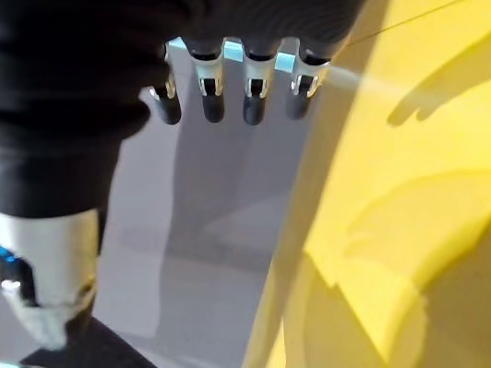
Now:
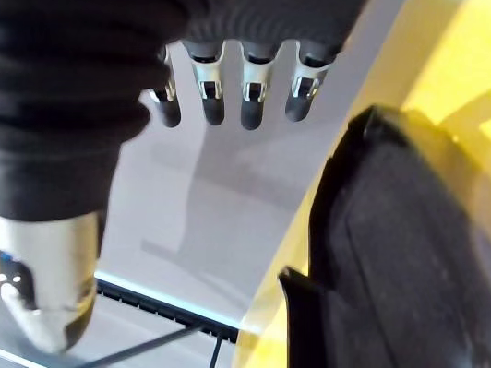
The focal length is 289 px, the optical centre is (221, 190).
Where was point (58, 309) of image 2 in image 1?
on the gripper
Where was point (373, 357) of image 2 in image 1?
out of view
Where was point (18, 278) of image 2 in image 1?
on the gripper
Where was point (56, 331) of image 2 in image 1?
on the gripper
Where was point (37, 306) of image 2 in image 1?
on the gripper
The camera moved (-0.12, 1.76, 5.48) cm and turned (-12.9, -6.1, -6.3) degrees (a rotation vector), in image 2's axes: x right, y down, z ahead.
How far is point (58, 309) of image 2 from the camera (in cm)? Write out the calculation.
Match in image 1: it moves with the camera, so can't triangulate
Depth ≈ 7.7 cm
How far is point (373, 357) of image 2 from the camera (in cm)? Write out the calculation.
Match in image 1: out of view, so can't triangulate
Depth ≈ 15.1 cm
